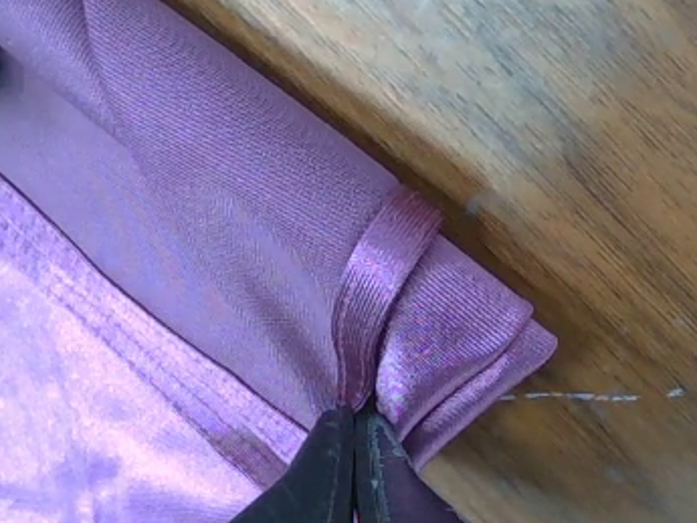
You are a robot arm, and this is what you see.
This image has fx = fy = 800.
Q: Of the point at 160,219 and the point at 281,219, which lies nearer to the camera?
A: The point at 281,219
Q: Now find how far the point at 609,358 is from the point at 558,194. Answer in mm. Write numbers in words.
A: Twenty-eight millimetres
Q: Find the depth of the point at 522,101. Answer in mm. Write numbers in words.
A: One hundred fourteen millimetres
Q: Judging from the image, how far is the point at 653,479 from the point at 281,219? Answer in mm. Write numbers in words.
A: Seventy-five millimetres
